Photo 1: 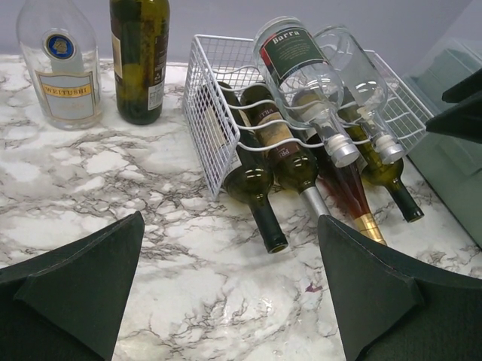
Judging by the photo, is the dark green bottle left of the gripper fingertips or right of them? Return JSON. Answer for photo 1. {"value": "left"}
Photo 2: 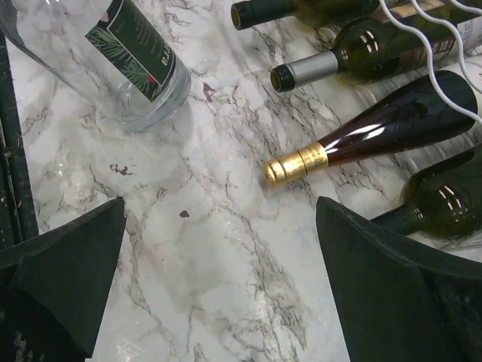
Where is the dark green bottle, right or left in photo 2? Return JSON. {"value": "right"}
